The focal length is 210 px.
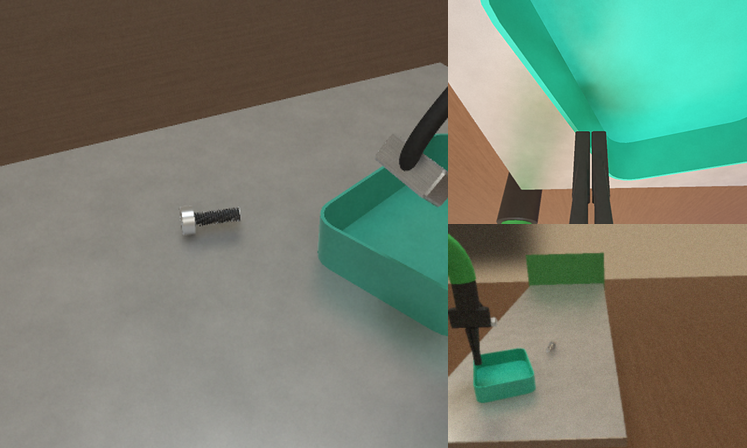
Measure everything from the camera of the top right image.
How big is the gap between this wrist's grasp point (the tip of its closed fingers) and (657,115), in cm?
10.7

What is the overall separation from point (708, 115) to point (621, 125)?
93mm

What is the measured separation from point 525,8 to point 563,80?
5.2 cm

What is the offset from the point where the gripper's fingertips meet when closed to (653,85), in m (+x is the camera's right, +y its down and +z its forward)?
(0.054, -0.040, 0.049)

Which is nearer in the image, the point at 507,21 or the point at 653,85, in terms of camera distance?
the point at 507,21

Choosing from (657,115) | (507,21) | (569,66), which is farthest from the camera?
(657,115)

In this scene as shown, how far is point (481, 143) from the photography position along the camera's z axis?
139.5 centimetres

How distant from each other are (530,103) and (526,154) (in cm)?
10.5

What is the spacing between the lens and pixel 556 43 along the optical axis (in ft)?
0.517

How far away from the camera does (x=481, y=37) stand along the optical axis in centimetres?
15.6

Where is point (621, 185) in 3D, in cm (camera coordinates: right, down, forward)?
(4.3, 13.0, 37.8)

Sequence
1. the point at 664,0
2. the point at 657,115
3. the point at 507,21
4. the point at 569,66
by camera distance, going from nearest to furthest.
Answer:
the point at 507,21 < the point at 664,0 < the point at 569,66 < the point at 657,115

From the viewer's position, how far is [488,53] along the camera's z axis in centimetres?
16.6

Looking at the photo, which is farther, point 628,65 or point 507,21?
point 628,65

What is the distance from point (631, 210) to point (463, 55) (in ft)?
9.253

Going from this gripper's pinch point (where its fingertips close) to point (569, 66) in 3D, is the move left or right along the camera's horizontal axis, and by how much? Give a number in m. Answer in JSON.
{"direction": "left", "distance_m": 0.018}

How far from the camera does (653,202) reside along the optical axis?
7.874 ft

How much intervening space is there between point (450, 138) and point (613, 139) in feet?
4.741

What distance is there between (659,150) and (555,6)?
183 mm

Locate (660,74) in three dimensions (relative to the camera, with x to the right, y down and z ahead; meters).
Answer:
(0.054, -0.032, 0.182)

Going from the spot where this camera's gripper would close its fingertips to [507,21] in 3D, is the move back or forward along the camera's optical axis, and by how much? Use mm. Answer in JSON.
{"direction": "back", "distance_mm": 39}

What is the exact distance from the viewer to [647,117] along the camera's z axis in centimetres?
22.7

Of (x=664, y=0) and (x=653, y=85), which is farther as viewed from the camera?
(x=653, y=85)

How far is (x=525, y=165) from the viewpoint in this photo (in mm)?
310

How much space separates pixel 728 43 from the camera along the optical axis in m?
0.161

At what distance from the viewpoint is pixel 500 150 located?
27.7 centimetres

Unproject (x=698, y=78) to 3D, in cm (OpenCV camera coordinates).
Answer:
(8.8, -2.9, 18.7)
